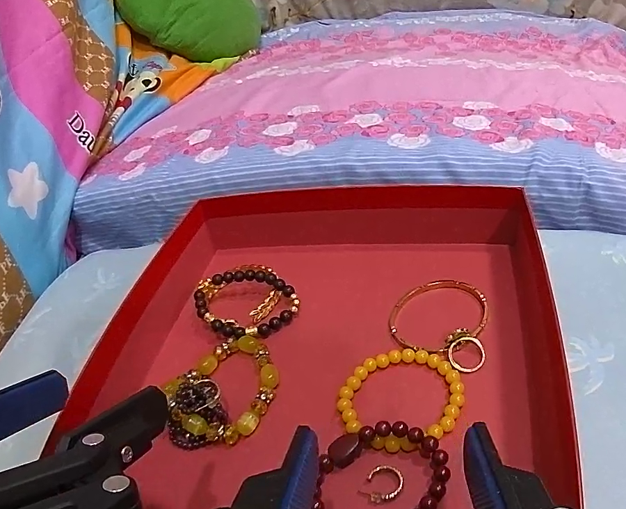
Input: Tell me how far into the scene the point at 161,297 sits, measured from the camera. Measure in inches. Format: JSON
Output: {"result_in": 11.2}
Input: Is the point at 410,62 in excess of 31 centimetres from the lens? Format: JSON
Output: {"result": true}
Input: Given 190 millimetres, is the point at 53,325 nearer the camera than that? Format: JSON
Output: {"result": false}
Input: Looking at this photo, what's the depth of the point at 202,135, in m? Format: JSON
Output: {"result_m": 0.490}
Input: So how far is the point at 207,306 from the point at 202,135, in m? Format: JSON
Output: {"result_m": 0.275}
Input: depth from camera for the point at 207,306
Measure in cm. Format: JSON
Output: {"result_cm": 28.6}
